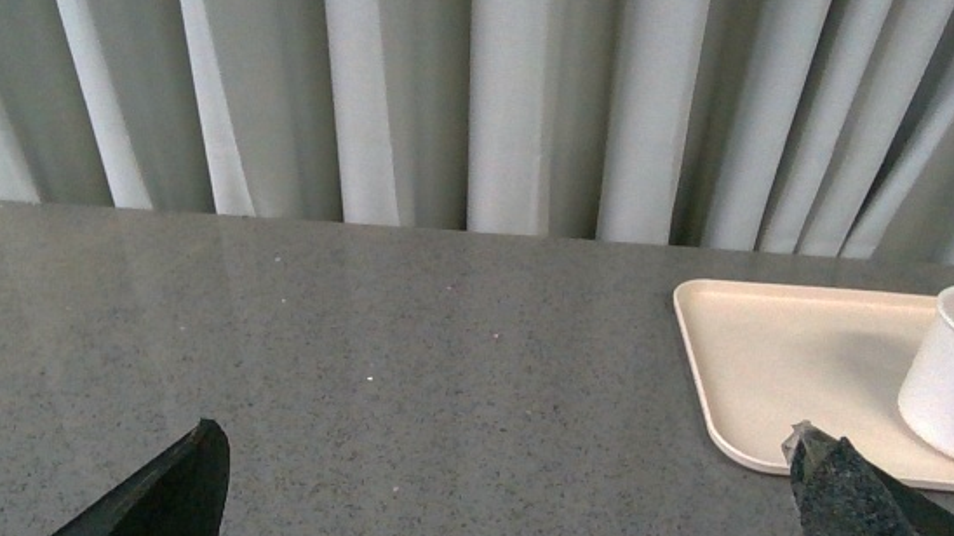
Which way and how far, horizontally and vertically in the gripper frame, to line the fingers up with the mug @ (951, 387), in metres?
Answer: The gripper should go 0.292 metres to the right and 0.177 metres down.
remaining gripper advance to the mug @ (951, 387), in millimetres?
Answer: Roughly 248 millimetres ahead of the tips.
